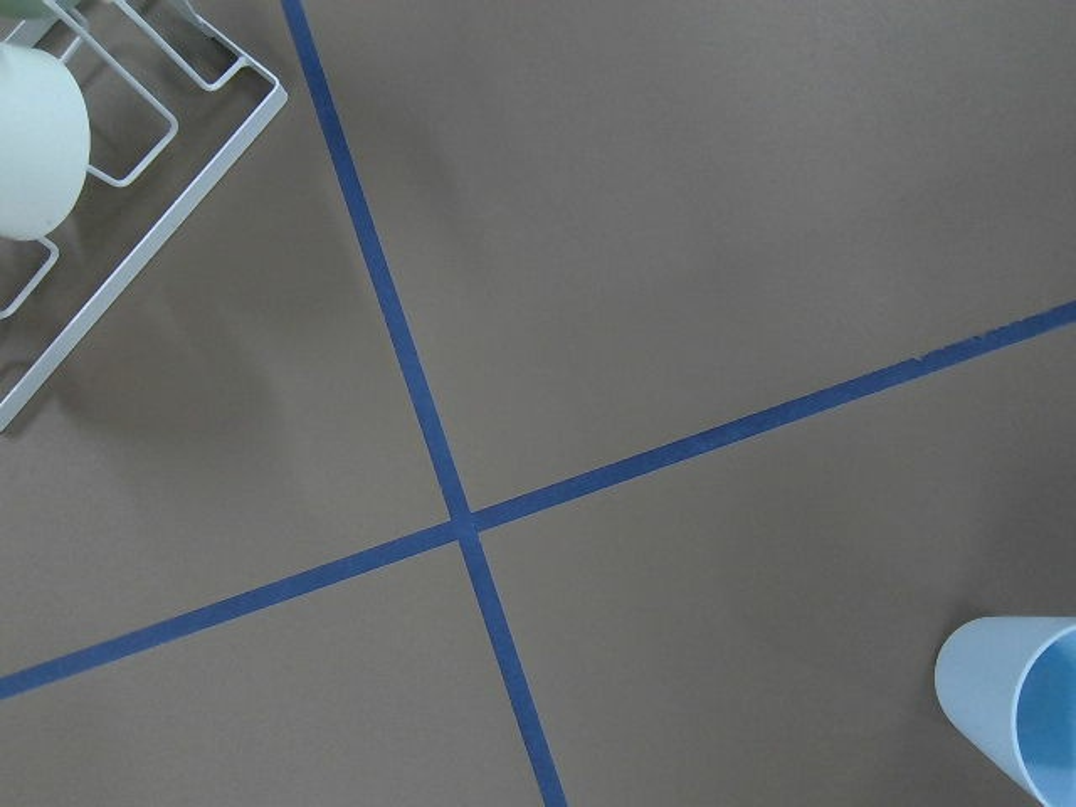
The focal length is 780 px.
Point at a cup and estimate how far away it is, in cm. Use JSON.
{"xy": [1006, 668], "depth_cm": 30.9}
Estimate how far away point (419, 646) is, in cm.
37.1
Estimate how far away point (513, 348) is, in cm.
38.5
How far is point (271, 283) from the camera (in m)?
0.392
